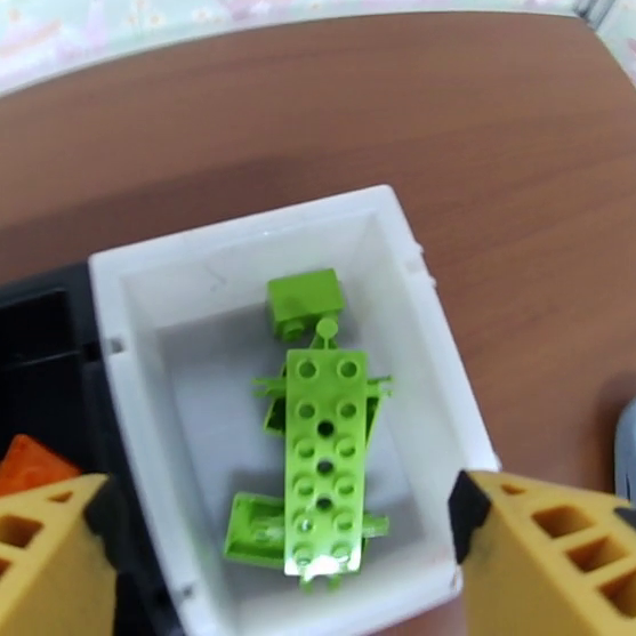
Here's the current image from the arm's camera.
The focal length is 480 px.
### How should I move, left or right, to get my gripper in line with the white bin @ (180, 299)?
left

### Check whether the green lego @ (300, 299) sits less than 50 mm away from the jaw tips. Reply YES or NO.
NO

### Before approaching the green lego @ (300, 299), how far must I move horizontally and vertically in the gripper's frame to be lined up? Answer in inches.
right by 0.4 in / down by 0.9 in

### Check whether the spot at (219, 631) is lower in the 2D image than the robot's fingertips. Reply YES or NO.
YES

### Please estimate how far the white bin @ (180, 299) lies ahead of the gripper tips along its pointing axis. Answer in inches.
4.6 in

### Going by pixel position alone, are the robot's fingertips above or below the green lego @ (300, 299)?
below

